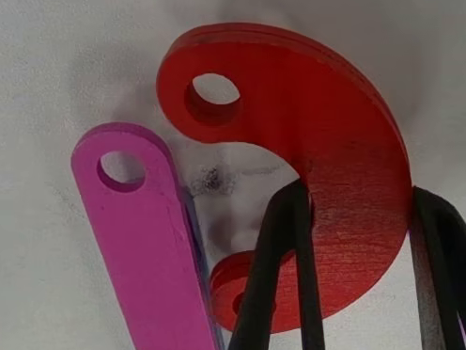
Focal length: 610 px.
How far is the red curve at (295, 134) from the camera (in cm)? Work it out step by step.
True span ≈ 5.9 cm
Endpoints: (210, 25), (393, 258)
Span in the image = √((393 - 210)² + (258 - 25)²) = 296 px
Distance from the camera = focal length · true span / span in the image = 610 · 5.9 / 296 = 12.2 cm
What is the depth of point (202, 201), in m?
0.14
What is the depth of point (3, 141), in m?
0.13
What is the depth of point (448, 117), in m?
0.13
